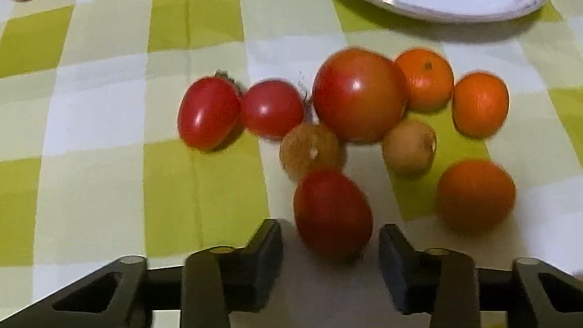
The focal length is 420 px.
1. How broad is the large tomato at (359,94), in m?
About 0.041 m, judging by the image.
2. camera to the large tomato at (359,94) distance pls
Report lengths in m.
Estimated at 0.172 m.
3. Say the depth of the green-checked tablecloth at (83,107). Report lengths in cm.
It's roughly 18.8 cm from the lens.
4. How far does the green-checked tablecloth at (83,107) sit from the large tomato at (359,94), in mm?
That's roughly 141 mm.
